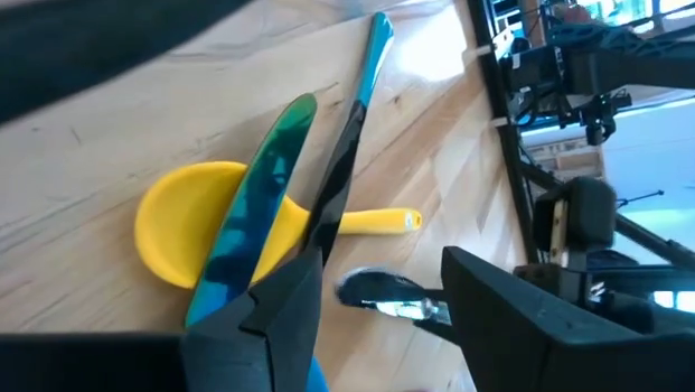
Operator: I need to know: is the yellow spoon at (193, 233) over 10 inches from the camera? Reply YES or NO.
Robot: NO
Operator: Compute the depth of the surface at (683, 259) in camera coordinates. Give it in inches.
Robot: Measured from the camera, the surface at (683, 259) is 20.3 inches away.
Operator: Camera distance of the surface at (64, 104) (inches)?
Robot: The camera is separated from the surface at (64, 104) by 4.0 inches.
